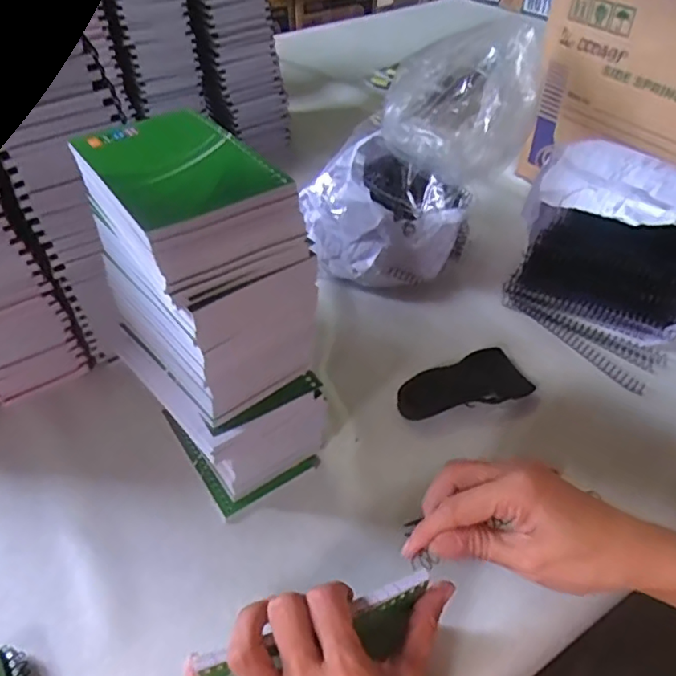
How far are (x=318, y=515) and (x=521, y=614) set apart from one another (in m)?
0.151

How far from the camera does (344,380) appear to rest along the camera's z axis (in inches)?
20.56

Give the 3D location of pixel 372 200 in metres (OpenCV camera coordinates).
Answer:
(0.035, -0.140, 0.578)

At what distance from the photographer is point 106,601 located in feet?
1.276

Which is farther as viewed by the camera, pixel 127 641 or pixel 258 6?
pixel 258 6

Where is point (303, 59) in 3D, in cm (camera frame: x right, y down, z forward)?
(-7.9, -64.4, 132.1)

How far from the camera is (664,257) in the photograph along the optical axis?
0.526 meters

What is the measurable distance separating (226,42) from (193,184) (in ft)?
1.840

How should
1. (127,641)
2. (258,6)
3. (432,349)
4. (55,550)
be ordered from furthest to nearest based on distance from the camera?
(258,6)
(432,349)
(55,550)
(127,641)

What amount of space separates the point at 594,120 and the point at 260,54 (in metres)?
0.438

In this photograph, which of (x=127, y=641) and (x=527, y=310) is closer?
(x=127, y=641)

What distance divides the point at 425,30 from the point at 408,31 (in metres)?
0.038

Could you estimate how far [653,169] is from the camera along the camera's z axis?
21.42 inches

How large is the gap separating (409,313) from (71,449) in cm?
33.7

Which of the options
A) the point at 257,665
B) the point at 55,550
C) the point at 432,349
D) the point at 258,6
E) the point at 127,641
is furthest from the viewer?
the point at 258,6

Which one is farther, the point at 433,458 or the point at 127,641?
the point at 433,458

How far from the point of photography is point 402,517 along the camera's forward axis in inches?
16.37

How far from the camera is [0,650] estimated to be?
1.165ft

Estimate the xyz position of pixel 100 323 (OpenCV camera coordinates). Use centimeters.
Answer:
(-21.4, -1.3, 51.6)

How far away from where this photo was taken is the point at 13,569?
16.15 inches

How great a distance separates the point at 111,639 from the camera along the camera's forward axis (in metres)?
0.371

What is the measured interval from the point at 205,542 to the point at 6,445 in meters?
0.206

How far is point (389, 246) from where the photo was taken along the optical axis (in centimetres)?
59.4
